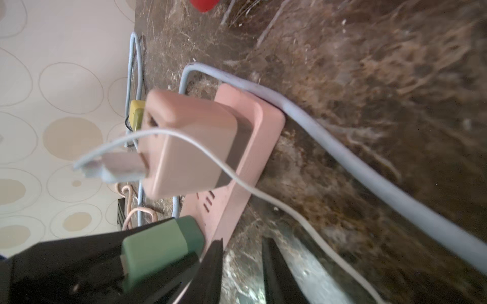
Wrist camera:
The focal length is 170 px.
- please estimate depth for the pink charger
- 8.4 cm
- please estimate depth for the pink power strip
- 11.6 cm
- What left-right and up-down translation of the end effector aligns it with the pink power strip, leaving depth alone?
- 1.9 cm to the left, 0.4 cm up
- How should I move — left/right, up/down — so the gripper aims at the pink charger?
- 0.3 cm to the left, 6.1 cm up
